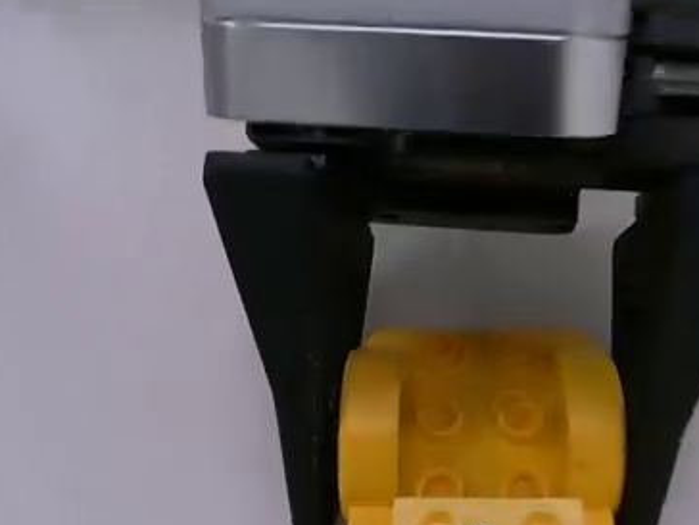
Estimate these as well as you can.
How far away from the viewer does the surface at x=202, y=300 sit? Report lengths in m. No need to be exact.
Approximately 0.21 metres.
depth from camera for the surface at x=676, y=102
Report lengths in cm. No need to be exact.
Approximately 13 centimetres.
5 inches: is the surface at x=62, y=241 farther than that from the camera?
Yes.
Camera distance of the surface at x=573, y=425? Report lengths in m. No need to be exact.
Approximately 0.14 metres.
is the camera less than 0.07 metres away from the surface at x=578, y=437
No.
